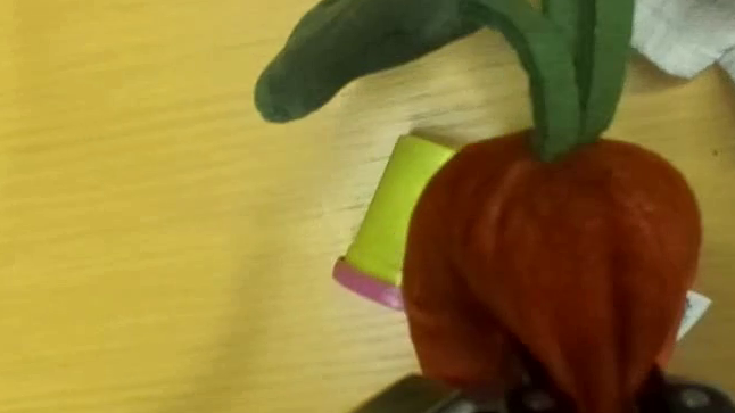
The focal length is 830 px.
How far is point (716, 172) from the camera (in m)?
0.303
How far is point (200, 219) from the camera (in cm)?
33.1
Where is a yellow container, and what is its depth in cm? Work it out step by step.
Pixel: (368, 270)
Opposite edges: (365, 296), (418, 136)
Span in the image = √((418 - 365)² + (296 - 136)²) = 169 px
Real span ≈ 5.7 cm
Distance = focal length × real span / span in the image = 830 × 5.7 / 169 = 28.0 cm
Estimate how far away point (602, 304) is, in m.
0.141
